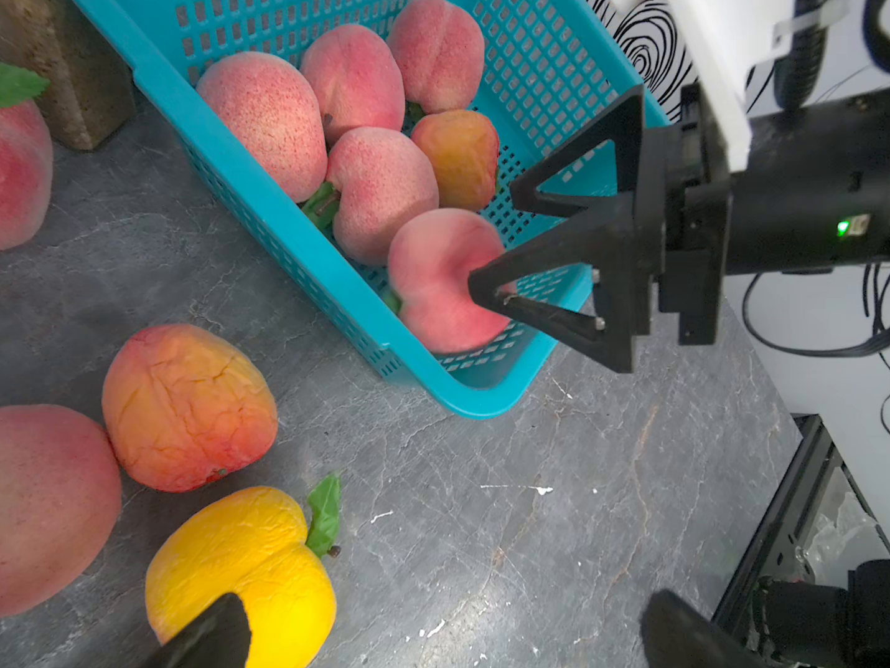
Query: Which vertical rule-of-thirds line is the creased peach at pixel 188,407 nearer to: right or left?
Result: Left.
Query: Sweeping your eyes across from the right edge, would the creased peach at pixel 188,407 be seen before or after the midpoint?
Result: After.
